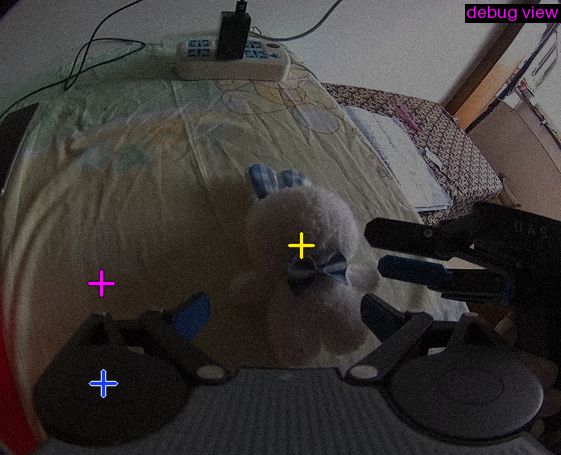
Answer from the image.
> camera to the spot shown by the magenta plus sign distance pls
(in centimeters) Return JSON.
{"result_cm": 15.7}
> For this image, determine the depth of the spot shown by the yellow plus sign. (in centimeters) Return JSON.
{"result_cm": 15.7}
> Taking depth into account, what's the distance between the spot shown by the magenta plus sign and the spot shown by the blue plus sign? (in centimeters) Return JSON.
{"result_cm": 15.0}
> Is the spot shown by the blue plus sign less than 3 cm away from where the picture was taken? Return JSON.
{"result": false}
